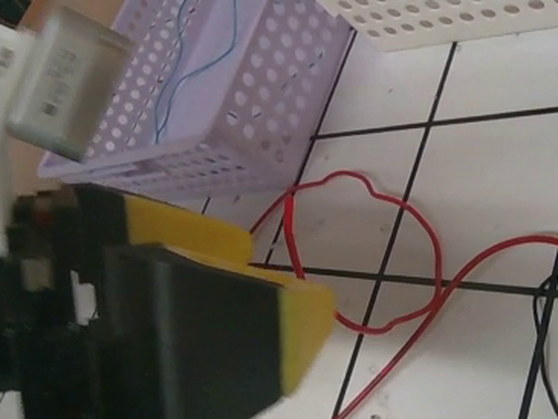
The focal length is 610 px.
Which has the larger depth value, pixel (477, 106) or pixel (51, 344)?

The farther one is pixel (477, 106).

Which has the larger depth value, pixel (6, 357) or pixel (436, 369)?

The farther one is pixel (436, 369).

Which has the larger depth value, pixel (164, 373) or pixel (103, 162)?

The farther one is pixel (103, 162).

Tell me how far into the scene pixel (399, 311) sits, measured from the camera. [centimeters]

Depth: 30.8 centimeters.

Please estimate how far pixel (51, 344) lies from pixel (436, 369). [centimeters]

Close to 17.3 centimeters.

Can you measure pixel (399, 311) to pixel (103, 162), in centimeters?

They're about 26.4 centimeters apart.

